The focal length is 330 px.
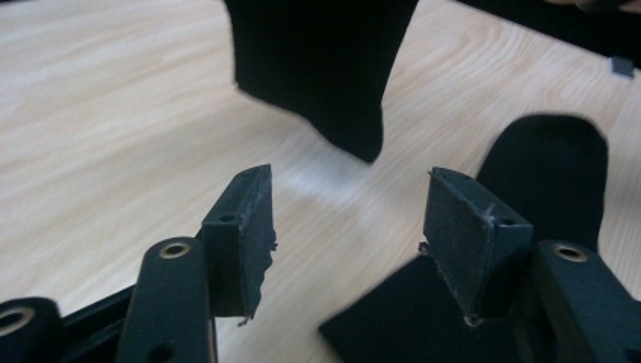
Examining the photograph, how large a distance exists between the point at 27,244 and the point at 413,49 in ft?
1.180

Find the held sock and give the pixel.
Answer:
(318, 74)

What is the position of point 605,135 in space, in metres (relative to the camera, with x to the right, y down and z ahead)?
(0.244, -0.040, 0.279)

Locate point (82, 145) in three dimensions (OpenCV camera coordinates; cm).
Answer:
(-15.9, -2.4, 21.7)

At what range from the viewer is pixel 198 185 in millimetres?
204

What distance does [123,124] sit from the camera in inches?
9.21

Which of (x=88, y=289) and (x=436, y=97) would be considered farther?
(x=436, y=97)

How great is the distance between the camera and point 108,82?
0.872 ft

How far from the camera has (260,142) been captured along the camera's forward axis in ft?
0.766

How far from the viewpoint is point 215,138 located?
23.2 centimetres

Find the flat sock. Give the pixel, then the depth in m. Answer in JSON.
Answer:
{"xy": [548, 174], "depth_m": 0.230}

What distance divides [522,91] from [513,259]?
1.011 feet

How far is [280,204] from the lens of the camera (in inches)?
7.85

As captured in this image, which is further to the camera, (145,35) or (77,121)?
(145,35)

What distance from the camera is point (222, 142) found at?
9.06 inches

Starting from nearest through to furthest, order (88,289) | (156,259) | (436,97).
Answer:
(156,259) → (88,289) → (436,97)

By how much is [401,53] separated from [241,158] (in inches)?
8.70

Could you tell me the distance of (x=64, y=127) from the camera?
0.743 ft

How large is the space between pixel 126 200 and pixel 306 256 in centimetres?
11.1
